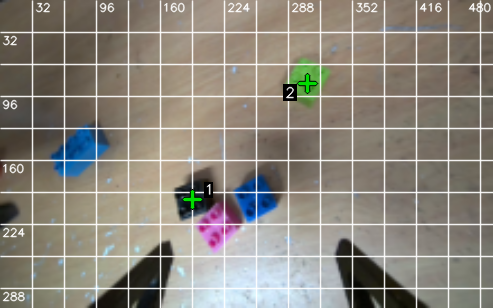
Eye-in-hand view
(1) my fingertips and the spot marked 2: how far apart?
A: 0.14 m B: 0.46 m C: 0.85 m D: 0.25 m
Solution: A
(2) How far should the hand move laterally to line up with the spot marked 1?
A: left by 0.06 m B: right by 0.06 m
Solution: A
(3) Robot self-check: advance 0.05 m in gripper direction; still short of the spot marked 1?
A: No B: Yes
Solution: B
